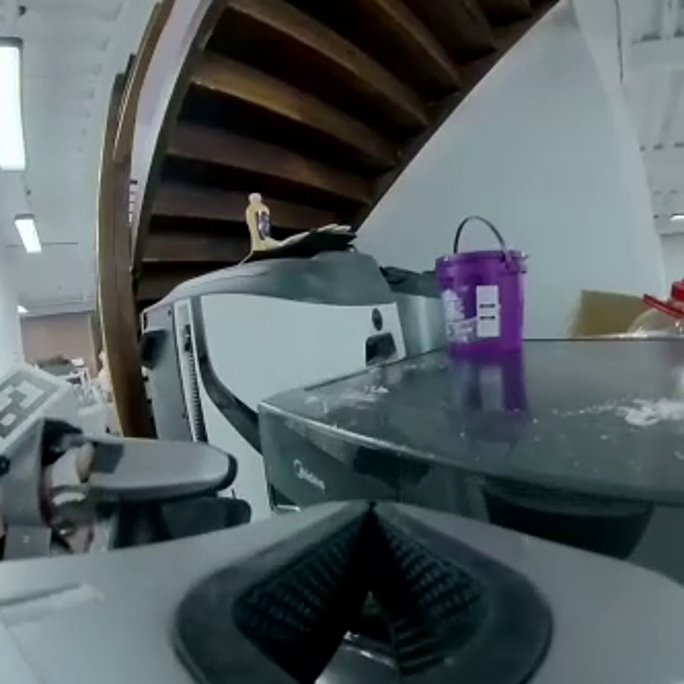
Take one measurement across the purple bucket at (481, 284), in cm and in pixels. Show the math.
True span ≈ 13.8 cm
Edges: (440, 287), (522, 287)
Span in pixels = 522 - 440 = 82 px
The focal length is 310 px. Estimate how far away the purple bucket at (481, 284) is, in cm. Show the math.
Distance = focal length · true span / span in pixels = 310 · 13.8 / 82 = 52.2 cm
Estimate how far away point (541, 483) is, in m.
0.125
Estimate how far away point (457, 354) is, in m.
0.523
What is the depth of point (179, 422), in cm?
67.9
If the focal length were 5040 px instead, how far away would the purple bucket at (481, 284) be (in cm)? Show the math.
Distance = focal length · true span / span in pixels = 5040 · 13.8 / 82 = 848.2 cm
